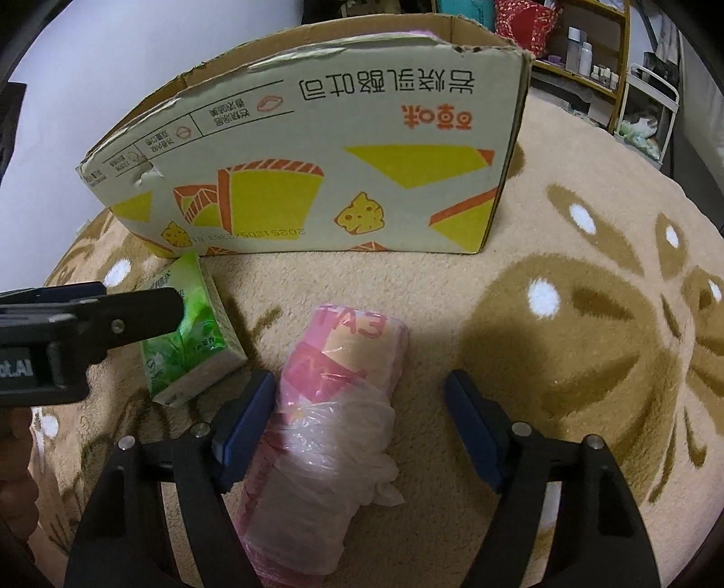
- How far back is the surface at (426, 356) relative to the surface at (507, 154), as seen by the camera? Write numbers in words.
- thirty-seven millimetres
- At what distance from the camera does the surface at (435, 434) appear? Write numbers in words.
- one hundred six millimetres
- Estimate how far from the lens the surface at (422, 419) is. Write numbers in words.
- one hundred eleven millimetres
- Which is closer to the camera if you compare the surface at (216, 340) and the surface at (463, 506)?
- the surface at (463, 506)
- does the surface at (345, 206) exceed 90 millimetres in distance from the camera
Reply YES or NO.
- YES
